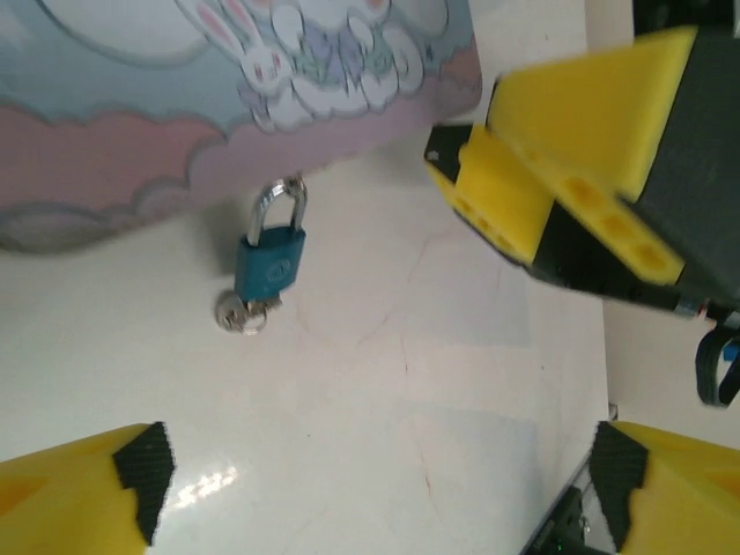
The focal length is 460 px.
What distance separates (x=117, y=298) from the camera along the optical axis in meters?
0.143

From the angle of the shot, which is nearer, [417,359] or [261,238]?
[261,238]

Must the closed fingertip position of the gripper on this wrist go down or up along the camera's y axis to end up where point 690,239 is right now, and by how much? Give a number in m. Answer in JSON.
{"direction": "up", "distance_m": 0.042}

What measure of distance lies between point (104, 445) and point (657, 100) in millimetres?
123

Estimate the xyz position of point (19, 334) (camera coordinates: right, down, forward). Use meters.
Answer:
(-0.097, 0.016, 0.124)

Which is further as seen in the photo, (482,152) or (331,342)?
(331,342)

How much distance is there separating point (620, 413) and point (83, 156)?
73.3cm

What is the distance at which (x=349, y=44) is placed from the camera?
0.383 feet

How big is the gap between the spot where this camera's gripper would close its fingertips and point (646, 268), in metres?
0.080

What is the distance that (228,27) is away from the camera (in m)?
0.090

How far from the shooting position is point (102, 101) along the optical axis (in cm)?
7.3

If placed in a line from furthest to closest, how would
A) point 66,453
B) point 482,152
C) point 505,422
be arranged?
point 505,422 > point 482,152 > point 66,453

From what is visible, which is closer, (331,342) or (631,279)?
(631,279)

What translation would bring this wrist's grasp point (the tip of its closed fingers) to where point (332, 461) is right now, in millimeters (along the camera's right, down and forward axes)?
(-20, 53, 120)

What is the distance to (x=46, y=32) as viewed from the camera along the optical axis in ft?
0.221

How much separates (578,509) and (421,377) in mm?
328

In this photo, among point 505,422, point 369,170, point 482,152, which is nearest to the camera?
point 482,152

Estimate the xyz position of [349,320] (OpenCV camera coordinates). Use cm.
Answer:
(-1.1, 2.3, 22.5)

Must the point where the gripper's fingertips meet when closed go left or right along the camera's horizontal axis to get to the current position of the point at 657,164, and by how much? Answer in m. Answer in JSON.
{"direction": "right", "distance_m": 0.056}

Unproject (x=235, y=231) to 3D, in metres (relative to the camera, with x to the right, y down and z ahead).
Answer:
(-0.053, -0.017, 0.177)

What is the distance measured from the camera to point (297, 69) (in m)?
0.104

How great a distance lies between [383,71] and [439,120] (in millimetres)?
31

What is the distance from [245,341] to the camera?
0.588 feet

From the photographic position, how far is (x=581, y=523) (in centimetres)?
48.5

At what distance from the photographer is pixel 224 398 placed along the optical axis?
0.172 meters

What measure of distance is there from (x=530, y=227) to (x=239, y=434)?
0.139m

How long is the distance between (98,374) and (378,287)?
0.138m
